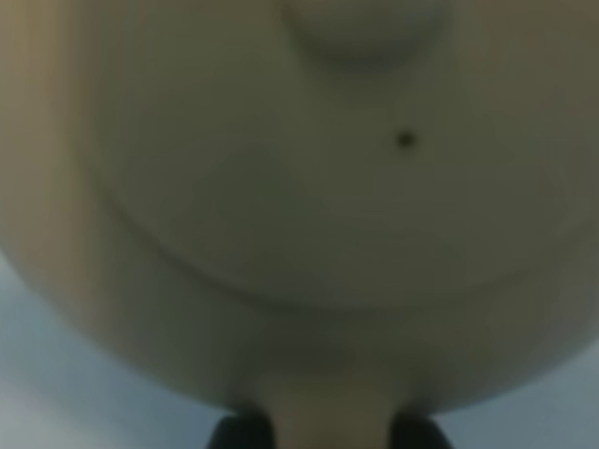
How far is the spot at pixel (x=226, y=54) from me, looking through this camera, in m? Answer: approximately 0.106 meters
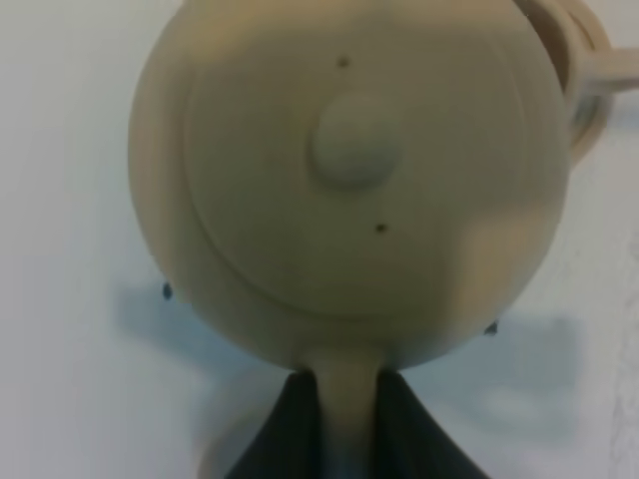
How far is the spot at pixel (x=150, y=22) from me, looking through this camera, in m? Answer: approximately 0.268 meters
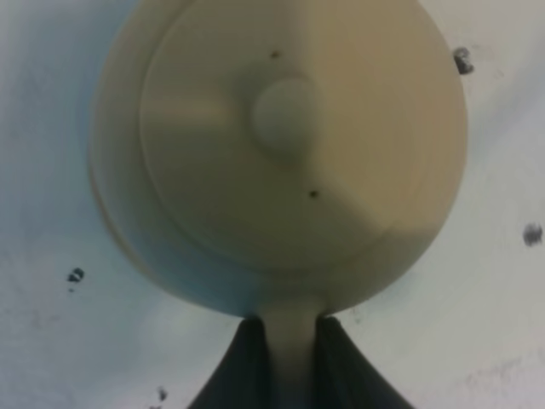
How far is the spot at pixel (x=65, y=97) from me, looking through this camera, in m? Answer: approximately 0.192 meters
